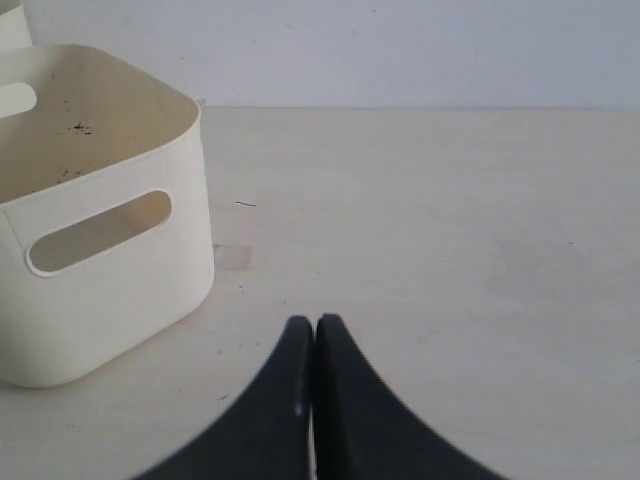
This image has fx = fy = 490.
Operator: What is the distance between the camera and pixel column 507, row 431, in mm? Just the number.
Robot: 279
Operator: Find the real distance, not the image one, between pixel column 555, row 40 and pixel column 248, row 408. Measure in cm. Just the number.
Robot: 62.9
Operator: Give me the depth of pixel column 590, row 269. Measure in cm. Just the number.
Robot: 38.5
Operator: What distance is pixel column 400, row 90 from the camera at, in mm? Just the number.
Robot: 634
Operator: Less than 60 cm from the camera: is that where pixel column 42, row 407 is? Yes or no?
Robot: Yes
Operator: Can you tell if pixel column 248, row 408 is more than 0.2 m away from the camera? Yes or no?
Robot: No
